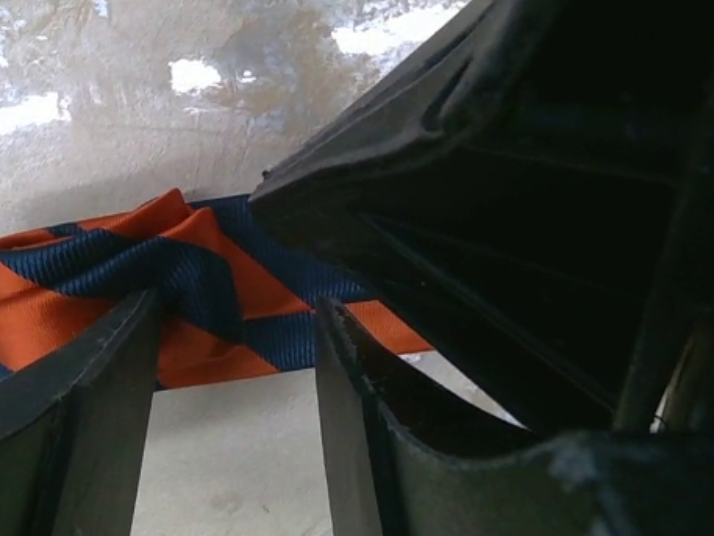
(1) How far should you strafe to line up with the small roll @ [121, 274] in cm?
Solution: left: 2.6
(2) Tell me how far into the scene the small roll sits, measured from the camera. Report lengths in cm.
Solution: 14.2
